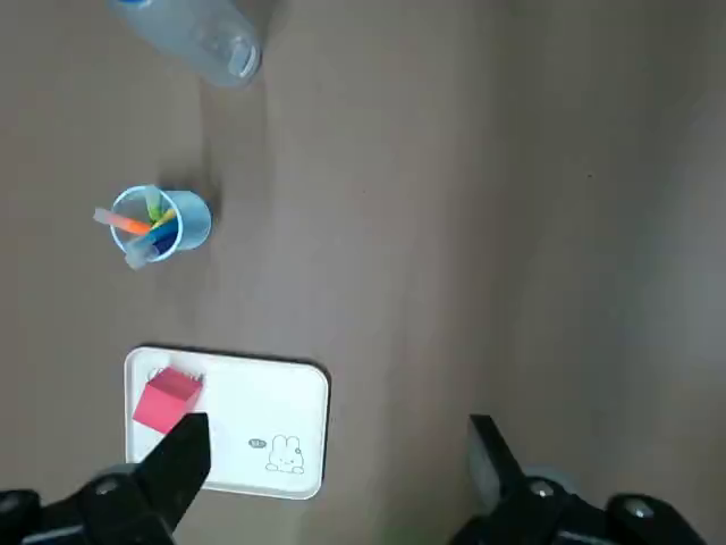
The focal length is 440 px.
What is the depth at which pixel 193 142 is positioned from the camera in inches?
23.53

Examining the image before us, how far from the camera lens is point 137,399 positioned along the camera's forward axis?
670 millimetres

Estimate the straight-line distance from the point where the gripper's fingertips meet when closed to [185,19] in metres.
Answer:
0.399

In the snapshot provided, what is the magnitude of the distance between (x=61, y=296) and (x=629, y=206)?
2.669ft

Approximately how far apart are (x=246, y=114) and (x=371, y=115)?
0.167 meters

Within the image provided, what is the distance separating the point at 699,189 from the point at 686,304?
0.511 ft

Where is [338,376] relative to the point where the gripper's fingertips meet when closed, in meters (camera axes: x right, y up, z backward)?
(-0.030, -0.092, -0.490)

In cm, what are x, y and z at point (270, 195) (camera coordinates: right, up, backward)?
(-13.0, 11.4, -60.5)

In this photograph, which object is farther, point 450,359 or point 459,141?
point 450,359

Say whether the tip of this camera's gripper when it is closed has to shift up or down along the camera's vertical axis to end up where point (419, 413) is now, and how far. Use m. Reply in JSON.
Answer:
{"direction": "down", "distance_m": 0.149}

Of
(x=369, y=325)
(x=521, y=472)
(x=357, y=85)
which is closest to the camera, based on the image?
(x=521, y=472)

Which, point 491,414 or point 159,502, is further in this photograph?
point 491,414

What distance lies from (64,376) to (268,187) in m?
0.435

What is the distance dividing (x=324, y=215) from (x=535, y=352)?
0.354m

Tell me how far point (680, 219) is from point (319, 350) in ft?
1.711

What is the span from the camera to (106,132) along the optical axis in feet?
1.974

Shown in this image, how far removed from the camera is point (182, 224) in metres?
0.532

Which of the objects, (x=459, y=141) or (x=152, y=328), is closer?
(x=459, y=141)

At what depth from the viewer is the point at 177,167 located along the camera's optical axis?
23.82 inches

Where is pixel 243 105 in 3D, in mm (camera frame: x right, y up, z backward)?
(-162, 232, -585)

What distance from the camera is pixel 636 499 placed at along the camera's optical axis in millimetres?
91

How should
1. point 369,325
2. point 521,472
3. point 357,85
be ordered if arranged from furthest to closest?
point 369,325, point 357,85, point 521,472

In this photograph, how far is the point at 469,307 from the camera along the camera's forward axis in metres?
0.617

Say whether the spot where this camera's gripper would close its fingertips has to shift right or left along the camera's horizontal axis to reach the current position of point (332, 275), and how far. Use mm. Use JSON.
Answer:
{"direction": "left", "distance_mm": 37}

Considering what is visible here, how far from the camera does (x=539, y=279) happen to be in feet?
1.983

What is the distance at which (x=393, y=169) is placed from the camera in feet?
1.935

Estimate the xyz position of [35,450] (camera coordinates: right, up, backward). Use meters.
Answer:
(-0.525, -0.273, -0.696)
